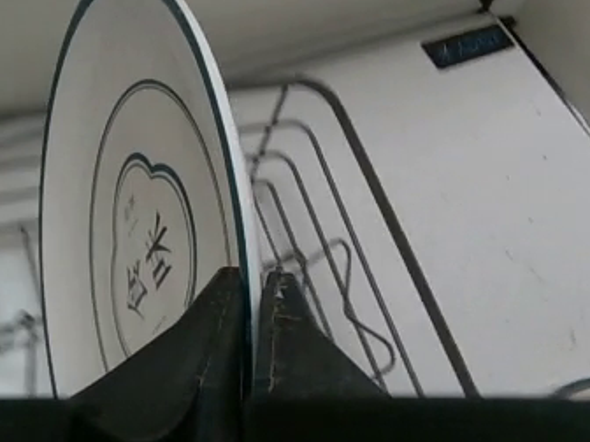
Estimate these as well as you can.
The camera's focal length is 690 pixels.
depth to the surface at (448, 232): 0.543 meters
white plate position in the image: (146, 223)
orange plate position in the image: Not in the image
